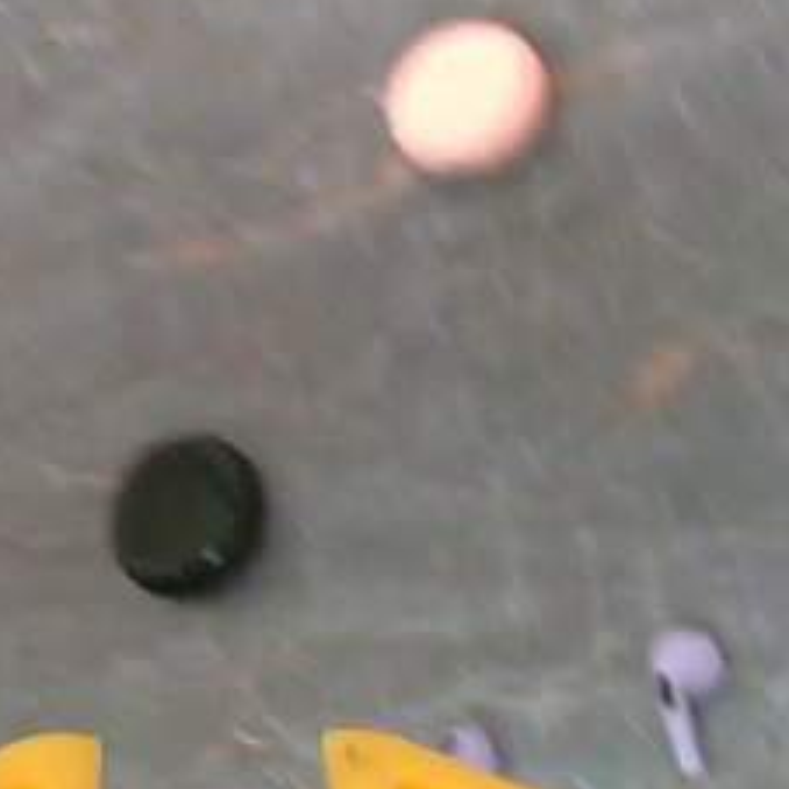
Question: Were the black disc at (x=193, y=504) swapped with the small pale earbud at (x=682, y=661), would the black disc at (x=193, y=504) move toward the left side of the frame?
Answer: no

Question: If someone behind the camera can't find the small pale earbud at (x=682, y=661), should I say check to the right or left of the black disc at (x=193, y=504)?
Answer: right

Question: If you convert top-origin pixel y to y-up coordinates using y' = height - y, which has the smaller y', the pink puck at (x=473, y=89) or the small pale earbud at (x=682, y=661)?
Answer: the small pale earbud

